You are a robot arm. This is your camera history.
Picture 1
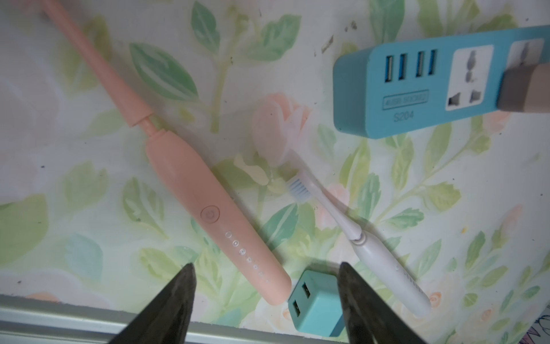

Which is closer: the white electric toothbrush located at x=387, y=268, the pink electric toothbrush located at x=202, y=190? pink electric toothbrush
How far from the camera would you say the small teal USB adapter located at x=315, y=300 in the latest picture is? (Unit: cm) 15
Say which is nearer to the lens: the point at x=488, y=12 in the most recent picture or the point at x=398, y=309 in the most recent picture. point at x=488, y=12 in the most recent picture
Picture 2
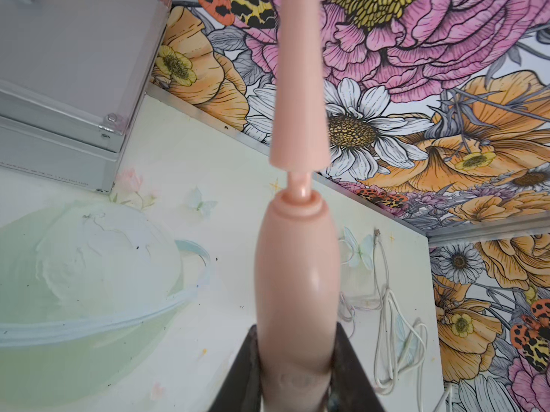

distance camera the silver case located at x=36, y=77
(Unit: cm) 18
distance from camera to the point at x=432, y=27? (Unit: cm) 26
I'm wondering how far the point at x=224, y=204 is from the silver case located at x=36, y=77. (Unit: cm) 26
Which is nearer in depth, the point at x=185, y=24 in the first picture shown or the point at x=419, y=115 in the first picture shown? point at x=185, y=24 in the first picture shown
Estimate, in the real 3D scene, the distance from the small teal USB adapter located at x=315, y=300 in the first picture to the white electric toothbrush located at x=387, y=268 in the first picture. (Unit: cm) 7
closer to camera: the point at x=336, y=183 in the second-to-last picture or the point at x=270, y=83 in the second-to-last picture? point at x=270, y=83 in the second-to-last picture
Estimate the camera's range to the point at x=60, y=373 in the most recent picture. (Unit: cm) 28
